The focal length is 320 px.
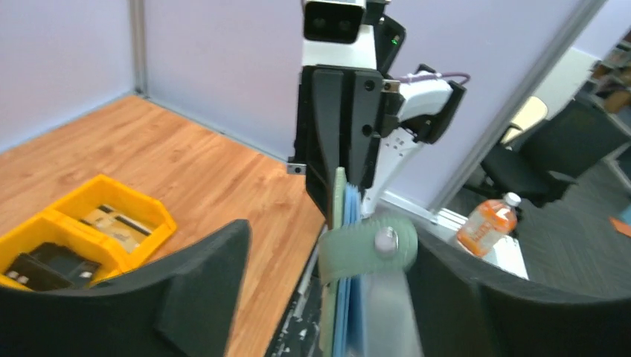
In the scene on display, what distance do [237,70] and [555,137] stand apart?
7.862ft

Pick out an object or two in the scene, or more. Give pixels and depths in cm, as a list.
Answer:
- tray [160,216]: 63.6 cm

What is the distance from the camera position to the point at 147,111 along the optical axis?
94.9cm

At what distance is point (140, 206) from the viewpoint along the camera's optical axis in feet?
2.101

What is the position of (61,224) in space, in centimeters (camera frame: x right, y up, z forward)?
(-44.0, -7.2, 53.7)

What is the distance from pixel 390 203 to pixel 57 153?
0.865 m

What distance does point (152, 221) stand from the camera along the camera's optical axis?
2.142 ft

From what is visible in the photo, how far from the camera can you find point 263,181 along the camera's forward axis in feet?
2.870

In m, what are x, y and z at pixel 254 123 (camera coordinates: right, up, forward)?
(-0.212, 0.186, 1.017)

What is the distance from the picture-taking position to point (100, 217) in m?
0.638

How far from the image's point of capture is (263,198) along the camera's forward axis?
83.1 centimetres

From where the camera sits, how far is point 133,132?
862 mm

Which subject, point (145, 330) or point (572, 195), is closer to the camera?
point (145, 330)

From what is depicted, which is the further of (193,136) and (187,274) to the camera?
(193,136)

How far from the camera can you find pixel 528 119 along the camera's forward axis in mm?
2479

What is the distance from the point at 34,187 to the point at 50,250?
195mm

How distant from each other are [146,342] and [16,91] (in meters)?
0.912

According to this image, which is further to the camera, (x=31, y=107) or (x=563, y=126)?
(x=563, y=126)
